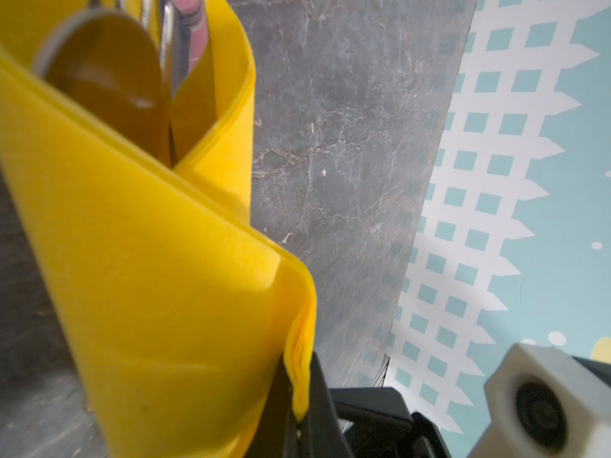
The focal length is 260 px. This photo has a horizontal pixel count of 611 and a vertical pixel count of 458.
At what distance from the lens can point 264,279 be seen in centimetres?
7.9

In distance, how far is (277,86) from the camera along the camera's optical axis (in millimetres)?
113

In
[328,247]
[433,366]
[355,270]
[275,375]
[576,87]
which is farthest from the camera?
[433,366]

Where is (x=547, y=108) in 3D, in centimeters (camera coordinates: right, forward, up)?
(36.0, 38.8, 16.8)

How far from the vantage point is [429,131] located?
1.157 ft

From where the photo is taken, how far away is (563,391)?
90 mm

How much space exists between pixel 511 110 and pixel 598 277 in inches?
10.13

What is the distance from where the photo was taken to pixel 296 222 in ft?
0.503

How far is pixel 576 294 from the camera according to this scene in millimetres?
390

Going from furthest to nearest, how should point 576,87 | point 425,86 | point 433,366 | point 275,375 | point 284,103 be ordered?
point 433,366 → point 576,87 → point 425,86 → point 284,103 → point 275,375

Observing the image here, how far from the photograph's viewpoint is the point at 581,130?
1.215ft

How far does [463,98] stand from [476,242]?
23.5 cm

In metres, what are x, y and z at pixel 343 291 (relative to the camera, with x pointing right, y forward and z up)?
(0.035, 0.244, -0.055)

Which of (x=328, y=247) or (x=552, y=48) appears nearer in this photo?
(x=328, y=247)

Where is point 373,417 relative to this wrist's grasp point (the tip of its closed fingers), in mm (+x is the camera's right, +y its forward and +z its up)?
(38, 38, -41)

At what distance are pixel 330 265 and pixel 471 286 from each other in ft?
1.246

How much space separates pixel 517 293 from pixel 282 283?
0.499 meters

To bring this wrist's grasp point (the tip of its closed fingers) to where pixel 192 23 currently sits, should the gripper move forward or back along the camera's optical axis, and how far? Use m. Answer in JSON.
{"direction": "back", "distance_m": 0.024}

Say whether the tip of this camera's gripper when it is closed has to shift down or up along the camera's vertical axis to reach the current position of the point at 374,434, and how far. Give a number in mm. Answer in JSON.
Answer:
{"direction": "down", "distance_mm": 52}

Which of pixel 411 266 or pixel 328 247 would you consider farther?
pixel 411 266

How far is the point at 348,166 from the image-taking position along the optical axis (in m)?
0.188

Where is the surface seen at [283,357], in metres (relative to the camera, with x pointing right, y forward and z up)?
(-0.007, 0.084, -0.039)

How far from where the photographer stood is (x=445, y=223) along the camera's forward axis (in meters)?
0.479

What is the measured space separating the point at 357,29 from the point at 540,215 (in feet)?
1.395

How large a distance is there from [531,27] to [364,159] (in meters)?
0.418

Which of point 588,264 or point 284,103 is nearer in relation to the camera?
point 284,103

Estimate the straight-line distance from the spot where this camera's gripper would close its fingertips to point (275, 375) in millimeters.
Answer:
15
